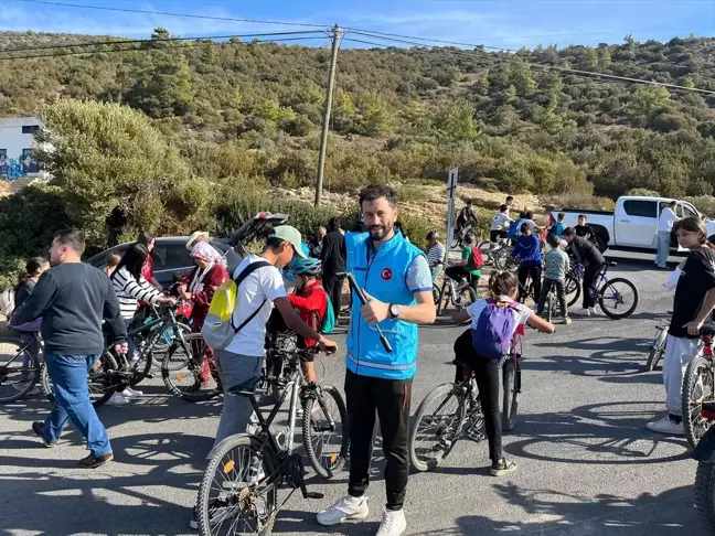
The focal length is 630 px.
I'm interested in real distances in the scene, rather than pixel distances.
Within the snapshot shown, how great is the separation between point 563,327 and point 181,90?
4245cm

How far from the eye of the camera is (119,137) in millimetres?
16172

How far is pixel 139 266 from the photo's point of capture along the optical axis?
7035mm

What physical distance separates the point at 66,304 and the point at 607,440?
4.66 metres

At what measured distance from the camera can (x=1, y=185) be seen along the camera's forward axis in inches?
981

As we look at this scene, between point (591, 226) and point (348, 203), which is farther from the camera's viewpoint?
point (348, 203)

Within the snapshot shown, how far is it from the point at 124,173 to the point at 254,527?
13690 mm

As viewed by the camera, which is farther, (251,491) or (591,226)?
(591,226)

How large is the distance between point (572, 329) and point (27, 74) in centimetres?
5680

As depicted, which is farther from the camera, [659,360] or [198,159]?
[198,159]

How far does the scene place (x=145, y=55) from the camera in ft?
189

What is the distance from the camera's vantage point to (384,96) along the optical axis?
198 feet

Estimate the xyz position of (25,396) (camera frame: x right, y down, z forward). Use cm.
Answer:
(-351, 136, 664)

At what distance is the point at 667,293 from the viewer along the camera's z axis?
44.0 feet

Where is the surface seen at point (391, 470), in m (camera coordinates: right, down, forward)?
(0.20, 1.22, 3.79)

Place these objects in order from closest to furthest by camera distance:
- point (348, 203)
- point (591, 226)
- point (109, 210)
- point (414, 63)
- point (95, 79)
point (109, 210) → point (591, 226) → point (348, 203) → point (95, 79) → point (414, 63)

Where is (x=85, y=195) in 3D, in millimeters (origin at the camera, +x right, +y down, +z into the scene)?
(-6655, -1768, 15352)

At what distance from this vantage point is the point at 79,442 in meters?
5.44

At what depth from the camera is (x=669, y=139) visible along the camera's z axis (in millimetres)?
36781

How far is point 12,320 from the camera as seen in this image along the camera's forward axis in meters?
5.09

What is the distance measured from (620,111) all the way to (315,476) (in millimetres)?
53781

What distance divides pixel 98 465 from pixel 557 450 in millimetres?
3767

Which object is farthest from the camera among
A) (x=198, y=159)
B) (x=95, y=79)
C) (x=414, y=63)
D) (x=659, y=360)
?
(x=414, y=63)
